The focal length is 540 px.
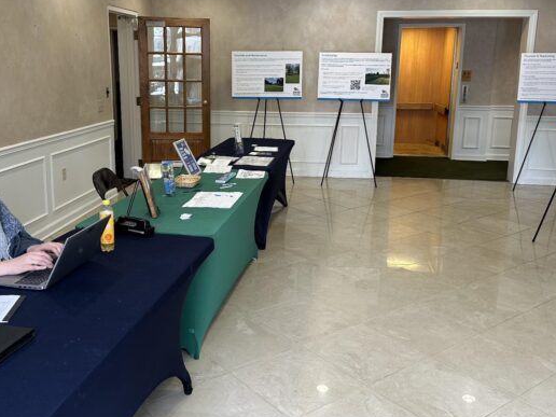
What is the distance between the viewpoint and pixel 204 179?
389cm

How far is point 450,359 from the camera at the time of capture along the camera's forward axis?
3.03 meters

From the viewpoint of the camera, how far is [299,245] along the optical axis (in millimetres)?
4821

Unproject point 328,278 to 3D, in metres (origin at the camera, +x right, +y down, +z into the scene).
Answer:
(0.37, 0.52, 4.10)

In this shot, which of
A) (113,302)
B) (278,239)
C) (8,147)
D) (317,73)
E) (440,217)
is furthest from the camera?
(317,73)

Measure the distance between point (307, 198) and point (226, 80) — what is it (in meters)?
2.21

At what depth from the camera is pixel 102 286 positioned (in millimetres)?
1958

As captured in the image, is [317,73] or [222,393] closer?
[222,393]

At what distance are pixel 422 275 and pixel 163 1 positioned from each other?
5.23m

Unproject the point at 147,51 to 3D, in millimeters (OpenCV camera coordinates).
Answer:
(-1660, -1994, 6710)

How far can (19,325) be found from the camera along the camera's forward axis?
64.5 inches

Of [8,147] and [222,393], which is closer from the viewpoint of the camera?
[222,393]

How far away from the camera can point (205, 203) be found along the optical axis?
126 inches

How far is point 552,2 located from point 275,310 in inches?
225

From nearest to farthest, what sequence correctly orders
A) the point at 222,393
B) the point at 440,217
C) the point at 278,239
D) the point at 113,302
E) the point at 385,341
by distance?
the point at 113,302
the point at 222,393
the point at 385,341
the point at 278,239
the point at 440,217

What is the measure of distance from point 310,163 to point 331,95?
3.65 feet

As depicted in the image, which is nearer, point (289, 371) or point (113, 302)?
point (113, 302)

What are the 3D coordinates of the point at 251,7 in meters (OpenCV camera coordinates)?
(-0.36, -2.73, 7.19)

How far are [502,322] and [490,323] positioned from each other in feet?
0.27

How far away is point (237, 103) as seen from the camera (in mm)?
7567

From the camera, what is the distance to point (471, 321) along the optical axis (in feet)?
11.4

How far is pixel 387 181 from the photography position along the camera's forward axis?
7549 mm

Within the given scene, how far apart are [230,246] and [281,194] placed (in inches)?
115
